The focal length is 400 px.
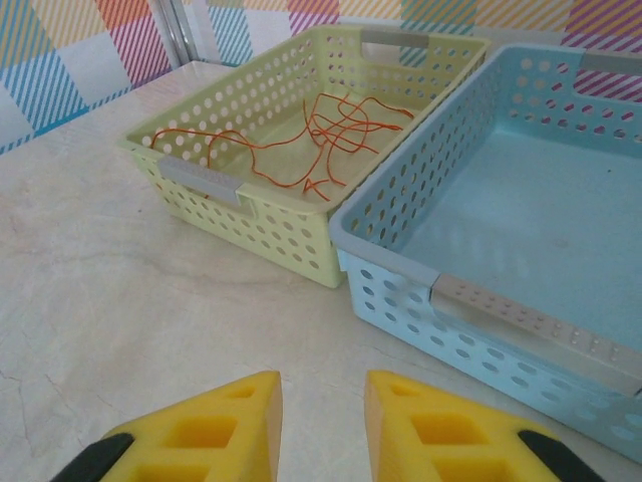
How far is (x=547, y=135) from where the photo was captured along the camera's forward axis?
0.37 m

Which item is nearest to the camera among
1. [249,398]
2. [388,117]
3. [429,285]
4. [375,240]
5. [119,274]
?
[249,398]

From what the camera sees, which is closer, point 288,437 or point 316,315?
point 288,437

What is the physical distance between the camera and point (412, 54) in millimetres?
426

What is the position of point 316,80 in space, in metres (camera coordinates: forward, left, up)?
(0.489, 0.000, 0.201)

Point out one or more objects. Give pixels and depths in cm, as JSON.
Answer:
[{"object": "yellow basket", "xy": [202, 181], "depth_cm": 25.7}, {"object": "blue basket", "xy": [391, 265], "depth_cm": 18.3}]

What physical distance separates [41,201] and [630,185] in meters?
0.56

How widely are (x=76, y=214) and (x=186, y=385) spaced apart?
247 mm

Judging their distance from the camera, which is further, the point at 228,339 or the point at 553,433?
the point at 228,339

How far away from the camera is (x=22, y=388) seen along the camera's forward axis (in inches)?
10.10

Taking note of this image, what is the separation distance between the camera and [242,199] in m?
0.25

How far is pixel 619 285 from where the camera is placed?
253 millimetres

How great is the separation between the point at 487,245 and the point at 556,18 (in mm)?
255

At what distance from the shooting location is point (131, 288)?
1.015ft

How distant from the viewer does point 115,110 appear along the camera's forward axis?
0.57 m

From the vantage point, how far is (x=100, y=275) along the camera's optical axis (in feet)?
1.06

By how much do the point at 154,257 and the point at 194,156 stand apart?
107mm

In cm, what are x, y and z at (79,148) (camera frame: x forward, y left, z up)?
(49.7, 30.1, 12.0)
